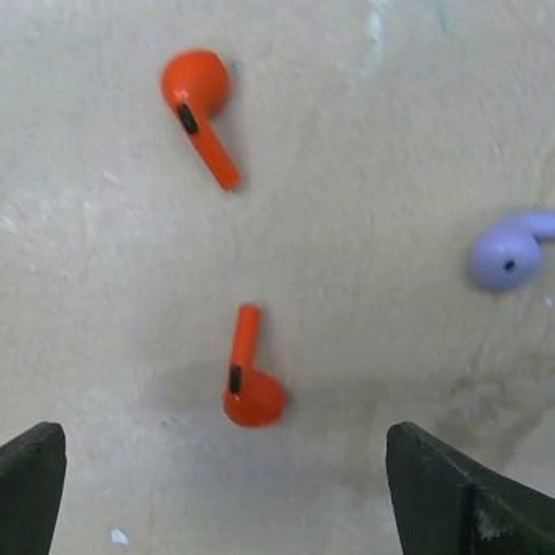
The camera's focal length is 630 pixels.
Fingertips to the lilac earbud, what's the distance? Tell me briefly.
Distance from the fingertips to the lilac earbud: 8.3 centimeters.

